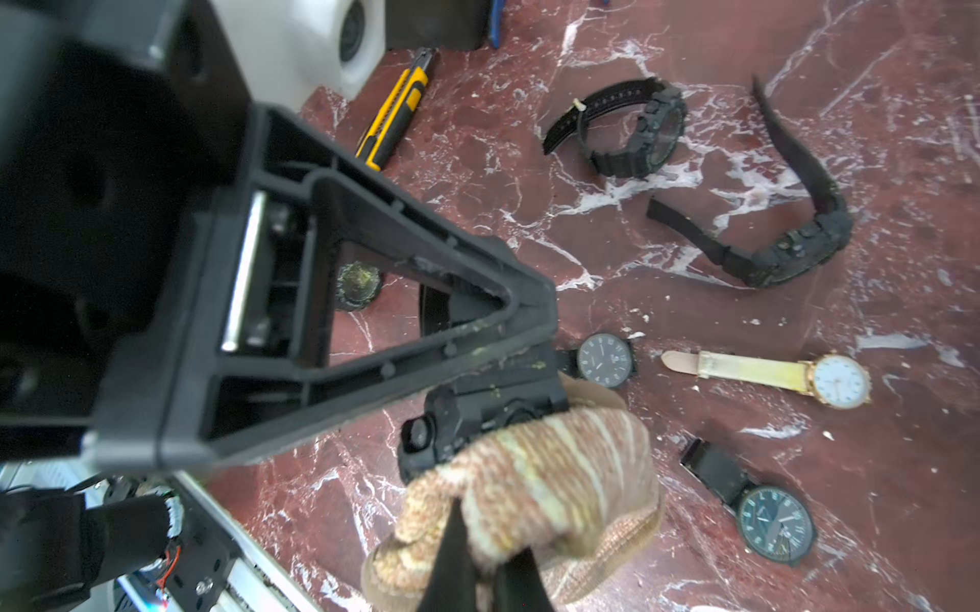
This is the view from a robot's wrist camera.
To correct an aim that landed on the white dial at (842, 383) when the buckled black watch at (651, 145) was the target, which way in the image should it move, right or left?
Left
If the buckled black watch were exchanged with the white dial, would the buckled black watch have to travel leftward in the camera's view?
No
Is this statement true or false: the white dial is smaller than the buckled black watch in real life?
True
Should I tell someone to clear more table space for the buckled black watch than for the white dial?
Yes
